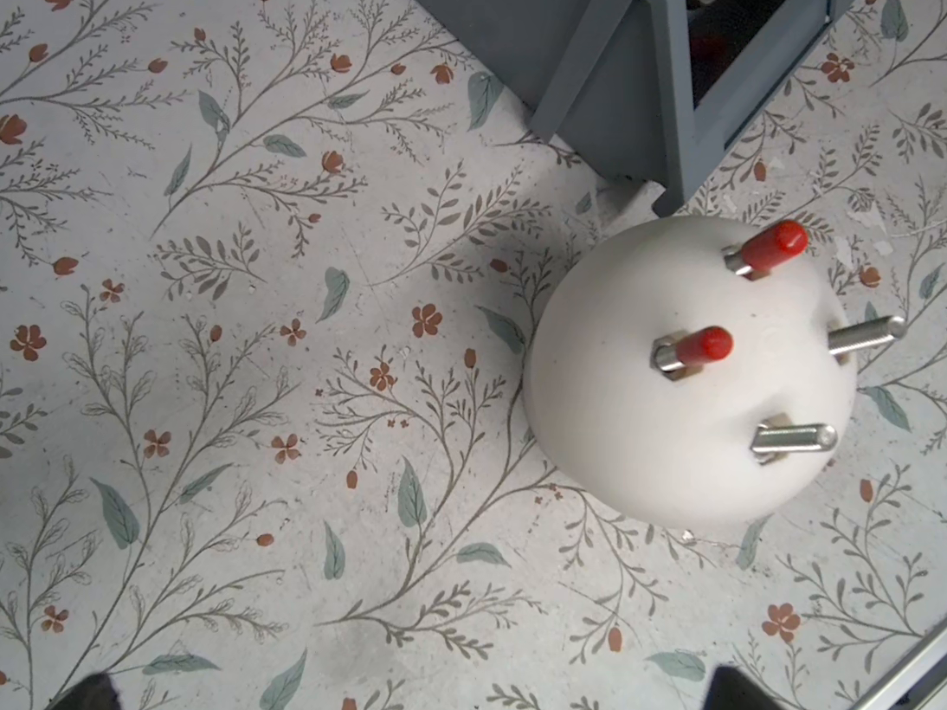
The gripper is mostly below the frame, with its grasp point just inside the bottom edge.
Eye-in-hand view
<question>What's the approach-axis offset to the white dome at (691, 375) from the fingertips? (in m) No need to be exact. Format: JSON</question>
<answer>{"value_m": 0.11}</answer>
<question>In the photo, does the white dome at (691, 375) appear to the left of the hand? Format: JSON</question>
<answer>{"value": false}</answer>
